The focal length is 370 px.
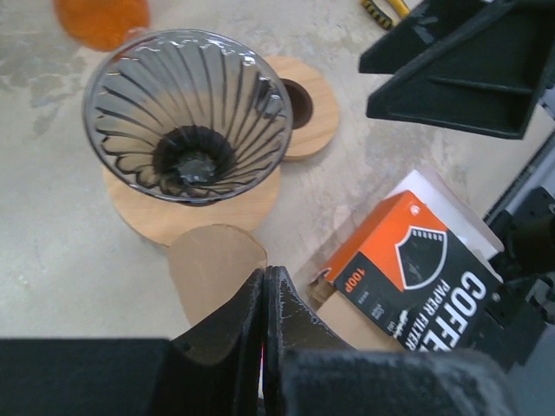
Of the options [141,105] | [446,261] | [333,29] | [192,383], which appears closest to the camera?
[192,383]

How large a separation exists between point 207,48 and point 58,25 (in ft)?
0.823

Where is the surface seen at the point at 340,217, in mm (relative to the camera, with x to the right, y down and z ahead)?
(69, 11, 403)

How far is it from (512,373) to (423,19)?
0.381m

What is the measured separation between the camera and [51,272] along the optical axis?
0.314 metres

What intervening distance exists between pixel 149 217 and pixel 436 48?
19.2cm

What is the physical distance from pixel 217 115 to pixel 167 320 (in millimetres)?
184

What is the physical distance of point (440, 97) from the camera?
0.628 ft

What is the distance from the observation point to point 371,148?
44.2 cm

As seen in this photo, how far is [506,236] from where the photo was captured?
441mm

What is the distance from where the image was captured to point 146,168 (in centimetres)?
22.7

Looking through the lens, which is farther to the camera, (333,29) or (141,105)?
(333,29)

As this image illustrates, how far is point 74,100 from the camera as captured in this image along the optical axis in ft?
1.190

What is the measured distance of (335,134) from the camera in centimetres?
43.2

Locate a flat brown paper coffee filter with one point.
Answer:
(211, 265)

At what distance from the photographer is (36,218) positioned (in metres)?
0.323

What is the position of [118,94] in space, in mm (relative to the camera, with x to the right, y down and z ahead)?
(-88, -64, 210)

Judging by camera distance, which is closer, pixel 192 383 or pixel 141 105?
pixel 192 383
